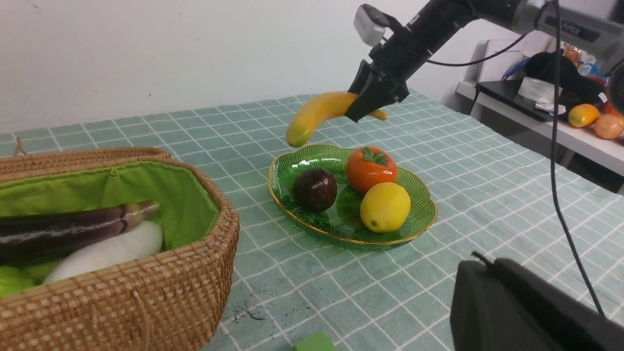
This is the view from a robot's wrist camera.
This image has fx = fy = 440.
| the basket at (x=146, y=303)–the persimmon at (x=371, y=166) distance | 404mm |
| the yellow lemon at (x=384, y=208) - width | 66mm |
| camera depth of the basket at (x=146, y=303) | 337mm |
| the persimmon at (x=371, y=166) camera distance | 660mm |
